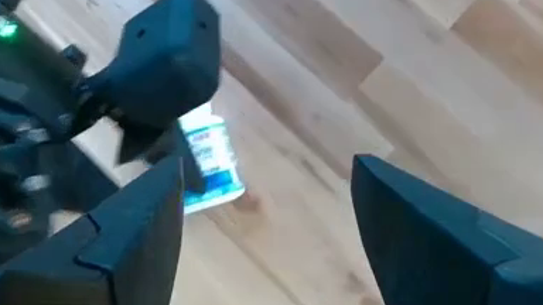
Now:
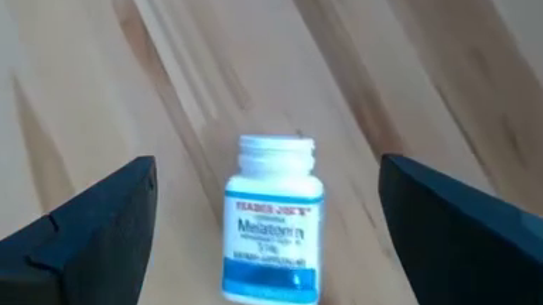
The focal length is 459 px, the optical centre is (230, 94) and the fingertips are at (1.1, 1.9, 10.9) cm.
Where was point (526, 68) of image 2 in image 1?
[319, 5]
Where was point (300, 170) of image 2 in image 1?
[207, 114]
